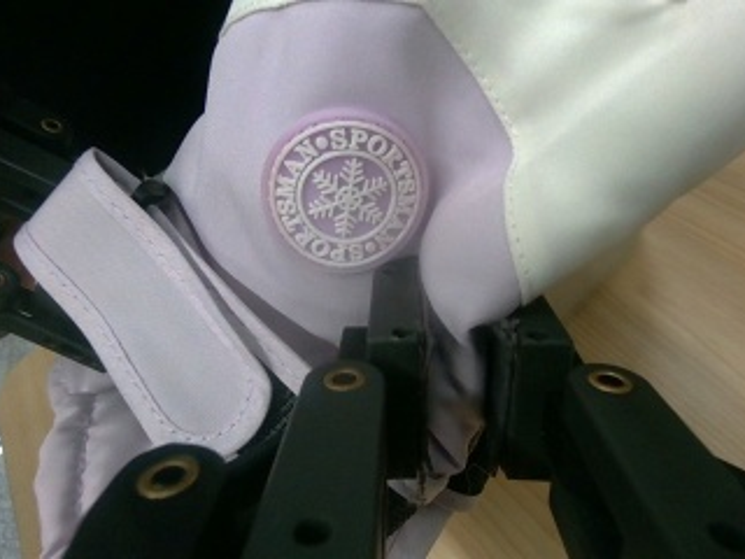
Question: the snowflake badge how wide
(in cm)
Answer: 2.8 cm

